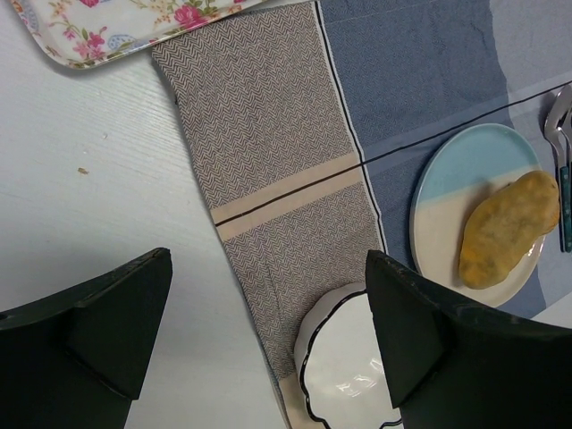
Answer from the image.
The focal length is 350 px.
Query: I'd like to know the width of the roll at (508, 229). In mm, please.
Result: 64
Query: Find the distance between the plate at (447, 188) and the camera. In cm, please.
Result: 37
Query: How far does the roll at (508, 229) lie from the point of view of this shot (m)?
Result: 0.34
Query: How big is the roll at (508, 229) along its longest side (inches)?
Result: 5
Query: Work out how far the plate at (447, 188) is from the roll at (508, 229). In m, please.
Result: 0.07
